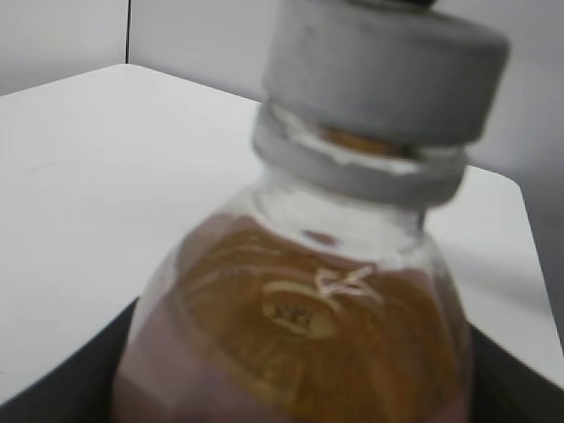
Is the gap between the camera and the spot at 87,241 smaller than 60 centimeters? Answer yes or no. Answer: Yes
